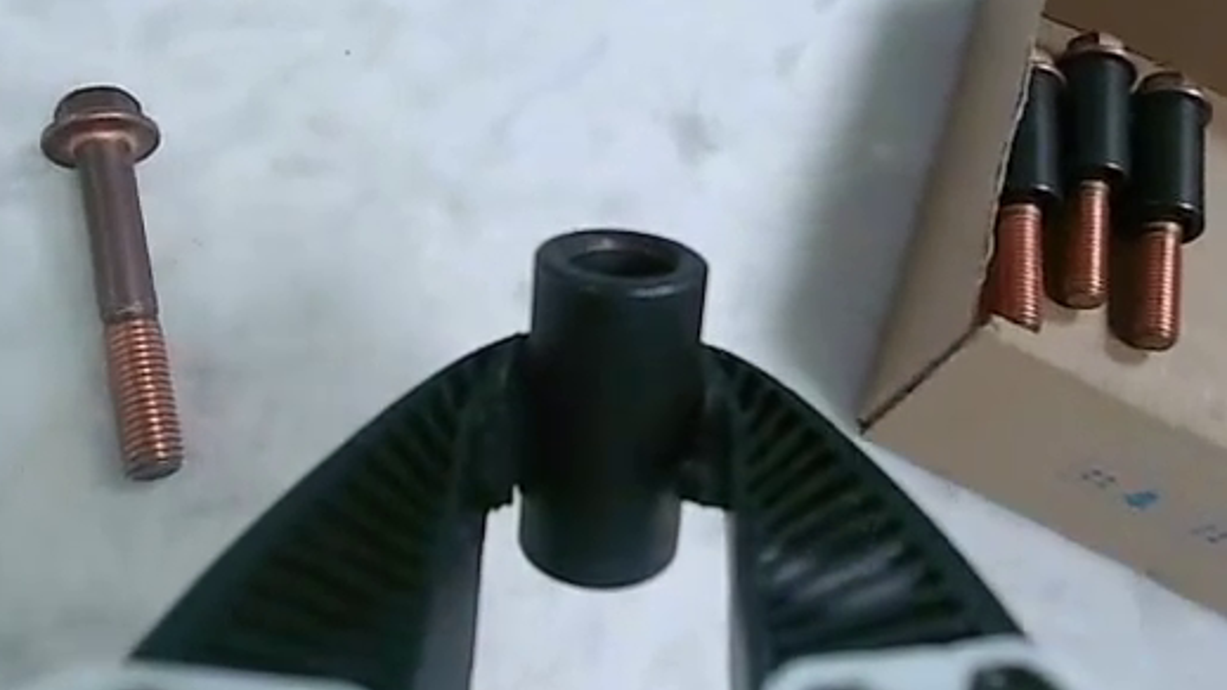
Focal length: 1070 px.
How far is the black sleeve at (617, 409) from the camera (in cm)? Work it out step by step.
Physical span: about 2.0 cm
Endpoints: (522, 408), (699, 411)
Span in the image = sqrt((699 - 522)^2 + (411 - 408)^2) = 177 px
Distance from the camera = focal length * physical span / span in the image = 1070 * 2.0 / 177 = 12.1 cm
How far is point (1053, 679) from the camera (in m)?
0.079
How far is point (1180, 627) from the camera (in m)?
0.197
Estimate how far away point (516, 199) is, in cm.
23.3
